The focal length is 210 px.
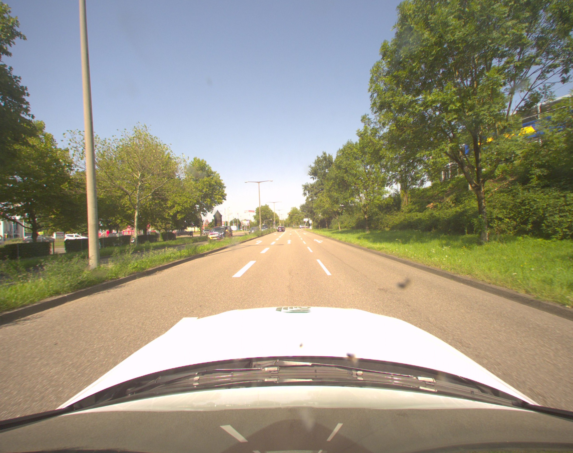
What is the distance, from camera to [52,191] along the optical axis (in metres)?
19.2

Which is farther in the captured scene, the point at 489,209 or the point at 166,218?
the point at 166,218

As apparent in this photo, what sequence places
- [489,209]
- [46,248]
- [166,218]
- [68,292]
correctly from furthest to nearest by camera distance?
[166,218], [46,248], [489,209], [68,292]

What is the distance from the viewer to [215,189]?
112 feet

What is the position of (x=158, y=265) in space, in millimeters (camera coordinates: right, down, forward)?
(-4929, 1466, 7994)

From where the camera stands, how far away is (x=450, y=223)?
14.6 metres

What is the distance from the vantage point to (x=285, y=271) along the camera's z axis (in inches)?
289

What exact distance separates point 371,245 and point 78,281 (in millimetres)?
12668

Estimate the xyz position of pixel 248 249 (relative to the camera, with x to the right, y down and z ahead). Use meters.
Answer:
(-2.96, 1.65, 15.04)

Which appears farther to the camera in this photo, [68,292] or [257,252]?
[257,252]

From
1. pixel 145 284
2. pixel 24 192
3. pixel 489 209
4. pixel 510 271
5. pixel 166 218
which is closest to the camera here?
pixel 510 271

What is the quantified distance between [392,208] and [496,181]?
11675 millimetres

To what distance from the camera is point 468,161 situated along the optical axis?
9329mm

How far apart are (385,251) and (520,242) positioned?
5141mm

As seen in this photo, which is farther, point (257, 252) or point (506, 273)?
point (257, 252)

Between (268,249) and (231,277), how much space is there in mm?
7764

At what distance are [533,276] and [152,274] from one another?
10.2 m

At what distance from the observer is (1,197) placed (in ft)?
55.7

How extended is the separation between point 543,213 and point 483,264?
22.2ft

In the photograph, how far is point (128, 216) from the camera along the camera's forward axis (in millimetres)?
31824

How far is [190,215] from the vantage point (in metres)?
40.9

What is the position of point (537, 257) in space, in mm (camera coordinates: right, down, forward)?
(7517, 977, 6529)

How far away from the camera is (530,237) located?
30.1ft
